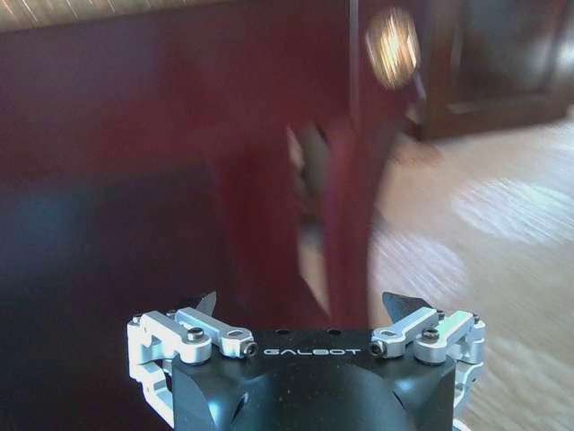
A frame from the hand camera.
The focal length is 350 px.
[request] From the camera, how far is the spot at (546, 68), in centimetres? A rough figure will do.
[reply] Roughly 161 centimetres
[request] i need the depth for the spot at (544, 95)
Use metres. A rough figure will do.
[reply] Roughly 1.66 metres
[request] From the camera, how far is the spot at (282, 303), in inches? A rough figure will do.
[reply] Roughly 34 inches
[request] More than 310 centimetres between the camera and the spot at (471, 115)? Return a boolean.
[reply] False
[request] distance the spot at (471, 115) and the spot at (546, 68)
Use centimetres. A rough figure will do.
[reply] Roughly 40 centimetres
